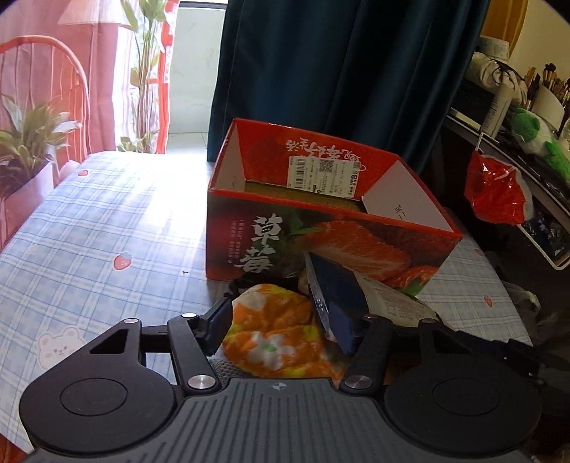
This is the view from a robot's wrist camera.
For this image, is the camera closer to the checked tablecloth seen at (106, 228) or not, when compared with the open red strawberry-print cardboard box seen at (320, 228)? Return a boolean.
false
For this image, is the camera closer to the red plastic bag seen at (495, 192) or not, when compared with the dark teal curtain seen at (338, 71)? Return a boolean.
true
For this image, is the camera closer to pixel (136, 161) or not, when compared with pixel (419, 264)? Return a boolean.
false
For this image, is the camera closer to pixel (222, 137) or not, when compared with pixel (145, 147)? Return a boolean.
true
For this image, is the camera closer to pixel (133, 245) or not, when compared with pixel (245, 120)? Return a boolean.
true
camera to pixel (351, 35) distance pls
The depth is 0.384 m.
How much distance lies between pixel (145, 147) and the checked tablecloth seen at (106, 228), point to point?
It's about 0.520 m.
